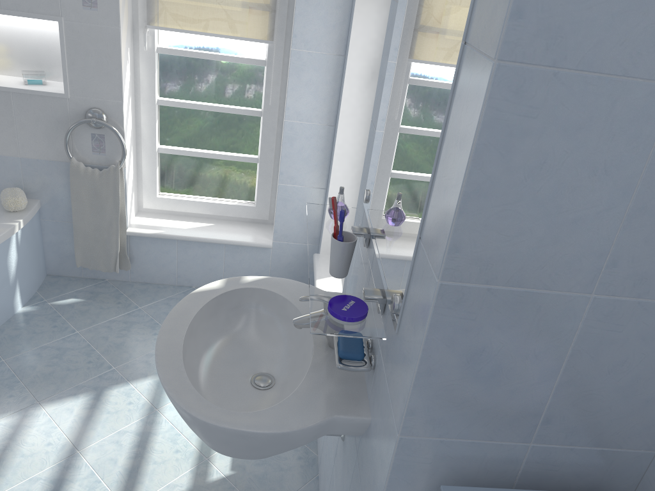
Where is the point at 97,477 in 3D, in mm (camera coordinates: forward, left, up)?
(2020, 819, -828)

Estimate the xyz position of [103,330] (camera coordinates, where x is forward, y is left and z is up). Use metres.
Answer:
(2.74, 1.08, -0.41)

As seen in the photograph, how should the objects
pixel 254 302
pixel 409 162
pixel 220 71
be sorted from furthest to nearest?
pixel 220 71
pixel 254 302
pixel 409 162

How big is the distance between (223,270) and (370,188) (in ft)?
5.70

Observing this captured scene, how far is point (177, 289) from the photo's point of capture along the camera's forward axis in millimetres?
3123

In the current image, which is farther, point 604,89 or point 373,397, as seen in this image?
point 373,397

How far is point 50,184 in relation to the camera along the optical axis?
2.85 m

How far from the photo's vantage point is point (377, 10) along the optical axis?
2.44 meters

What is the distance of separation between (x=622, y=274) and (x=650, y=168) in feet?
0.58

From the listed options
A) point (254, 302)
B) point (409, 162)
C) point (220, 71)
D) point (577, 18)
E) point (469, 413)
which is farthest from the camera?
point (220, 71)

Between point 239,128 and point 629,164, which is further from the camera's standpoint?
point 239,128

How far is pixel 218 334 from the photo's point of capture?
1644 millimetres

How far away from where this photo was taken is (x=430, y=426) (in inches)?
40.4

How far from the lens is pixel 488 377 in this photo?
0.98 metres

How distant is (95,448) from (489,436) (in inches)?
64.9

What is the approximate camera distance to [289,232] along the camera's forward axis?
3.04 metres

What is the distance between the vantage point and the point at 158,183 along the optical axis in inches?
121

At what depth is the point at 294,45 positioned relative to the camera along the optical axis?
259 cm

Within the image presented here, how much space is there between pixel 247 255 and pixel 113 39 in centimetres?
124

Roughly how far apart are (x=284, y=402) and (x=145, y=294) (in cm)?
196

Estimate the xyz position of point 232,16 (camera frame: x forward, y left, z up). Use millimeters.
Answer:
(2678, 448, 1080)

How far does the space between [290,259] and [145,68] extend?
1217mm

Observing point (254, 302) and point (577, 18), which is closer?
point (577, 18)
